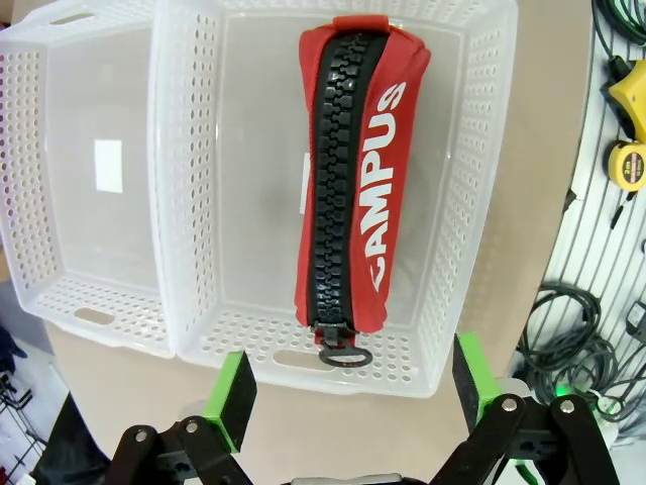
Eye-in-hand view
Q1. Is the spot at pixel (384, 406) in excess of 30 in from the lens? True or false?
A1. False

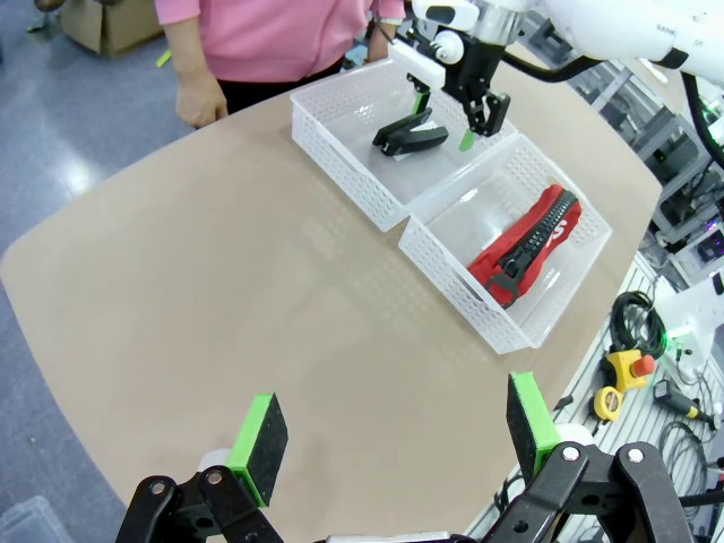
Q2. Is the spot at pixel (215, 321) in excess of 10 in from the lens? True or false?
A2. True

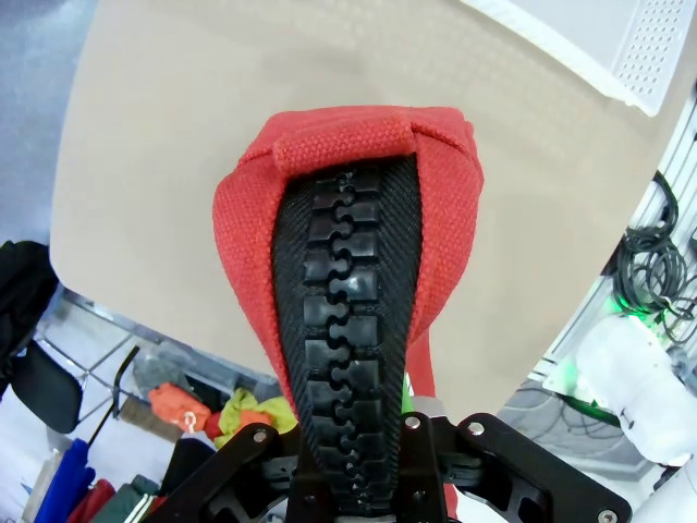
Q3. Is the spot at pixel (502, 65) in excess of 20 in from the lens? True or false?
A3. False

